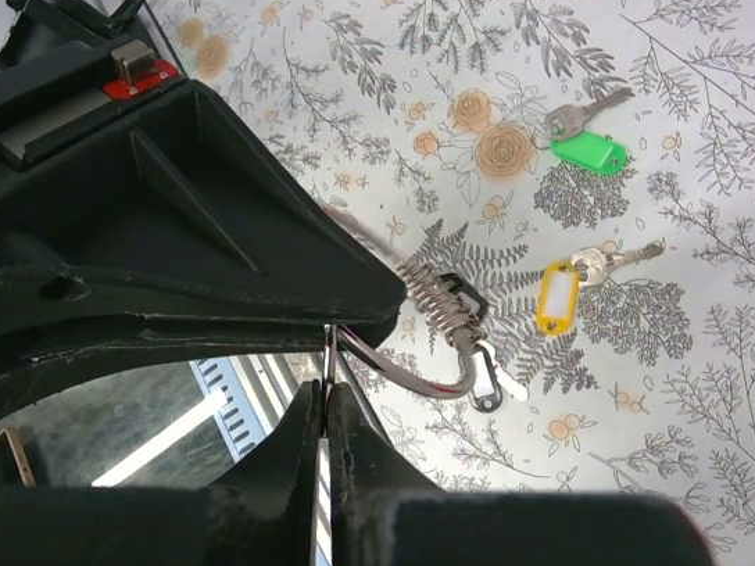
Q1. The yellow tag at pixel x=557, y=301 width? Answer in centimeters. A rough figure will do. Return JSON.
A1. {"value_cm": 2}

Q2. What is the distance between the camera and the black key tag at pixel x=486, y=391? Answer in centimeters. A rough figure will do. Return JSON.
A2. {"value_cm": 37}

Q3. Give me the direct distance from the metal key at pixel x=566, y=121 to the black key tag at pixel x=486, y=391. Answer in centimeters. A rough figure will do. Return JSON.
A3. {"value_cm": 19}

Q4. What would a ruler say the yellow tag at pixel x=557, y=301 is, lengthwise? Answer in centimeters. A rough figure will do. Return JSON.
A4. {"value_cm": 5}

